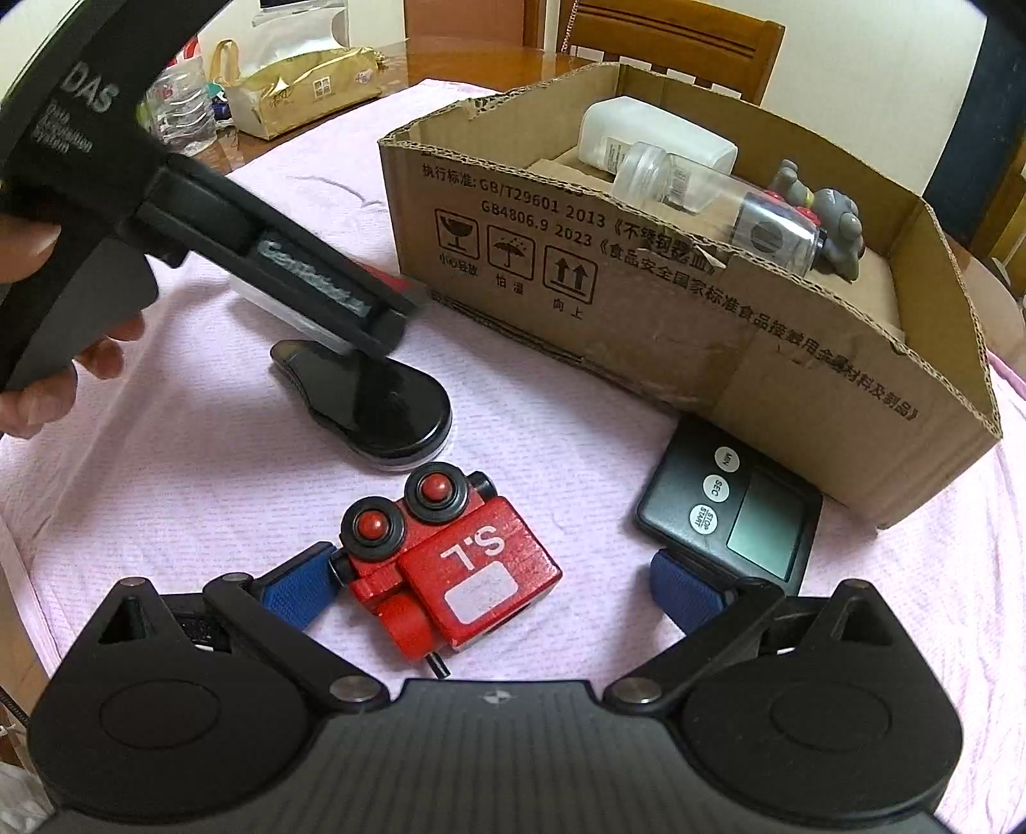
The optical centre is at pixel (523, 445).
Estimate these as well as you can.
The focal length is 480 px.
1. Express the location of the grey toy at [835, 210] relative to the camera as a 3D vector in mm, with the axes being x right, y down, z forward.
[191, -131, 197]
2. Locate the red toy car in 3D relative to the camera. Output x, y, z in mm, where the axes are x right, y down, z forward.
[-14, 30, 113]
3. how far is the small black digital timer from the camera along each axis (x right, y down, z forward)? give three numbers in mm.
[80, 25, 150]
